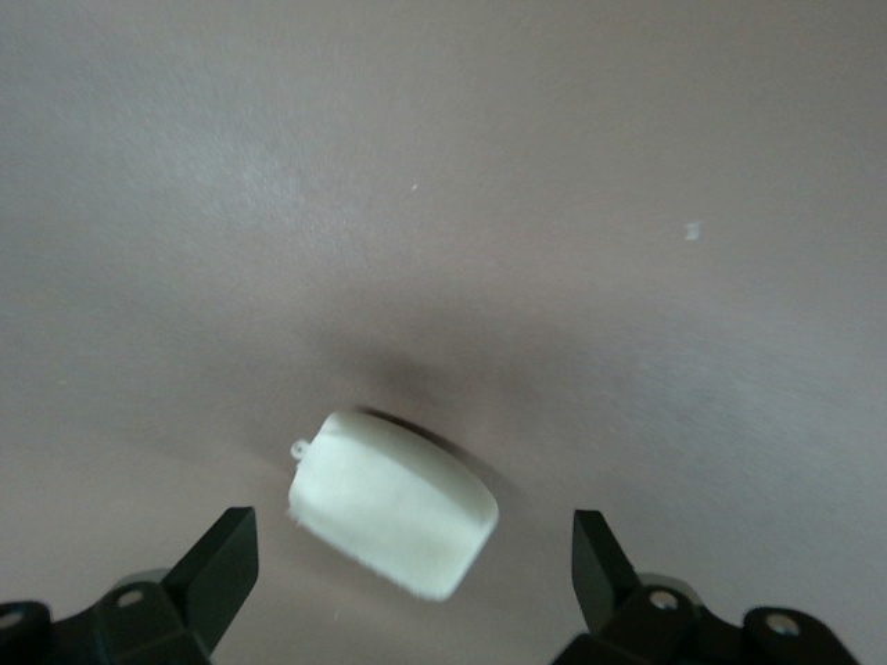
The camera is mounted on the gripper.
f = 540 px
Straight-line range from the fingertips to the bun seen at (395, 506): 1.2 centimeters.
